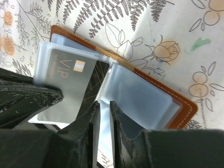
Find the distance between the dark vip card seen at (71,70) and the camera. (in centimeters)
13.7 cm
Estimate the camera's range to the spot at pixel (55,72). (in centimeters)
13.5 cm
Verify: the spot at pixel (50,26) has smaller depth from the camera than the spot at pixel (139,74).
nope
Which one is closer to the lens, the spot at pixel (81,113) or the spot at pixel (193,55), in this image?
the spot at pixel (193,55)
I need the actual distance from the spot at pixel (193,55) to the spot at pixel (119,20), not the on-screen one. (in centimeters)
6.8 cm
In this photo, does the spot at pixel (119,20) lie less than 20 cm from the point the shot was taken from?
yep
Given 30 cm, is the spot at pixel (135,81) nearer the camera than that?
yep
